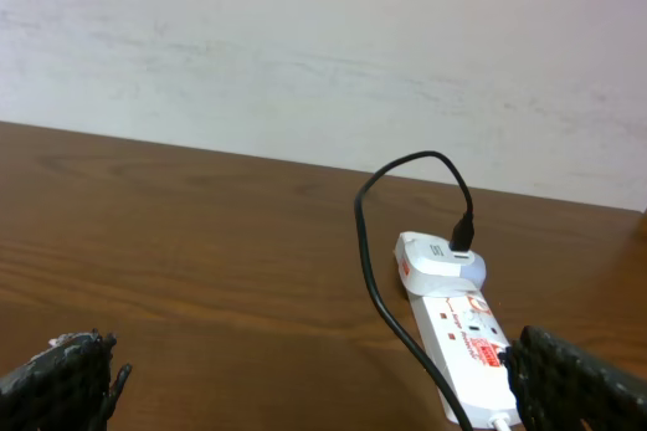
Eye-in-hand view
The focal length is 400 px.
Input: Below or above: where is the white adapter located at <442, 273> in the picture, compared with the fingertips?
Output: The white adapter located at <442, 273> appears above the fingertips in the picture.
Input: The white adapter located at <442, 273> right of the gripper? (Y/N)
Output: Y
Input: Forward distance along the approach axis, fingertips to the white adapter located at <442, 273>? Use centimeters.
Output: That'd be 21.6 cm.
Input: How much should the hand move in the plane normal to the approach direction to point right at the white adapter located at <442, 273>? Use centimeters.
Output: Go 11.6 cm right and 10.7 cm down.
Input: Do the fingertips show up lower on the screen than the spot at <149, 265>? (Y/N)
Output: Y.
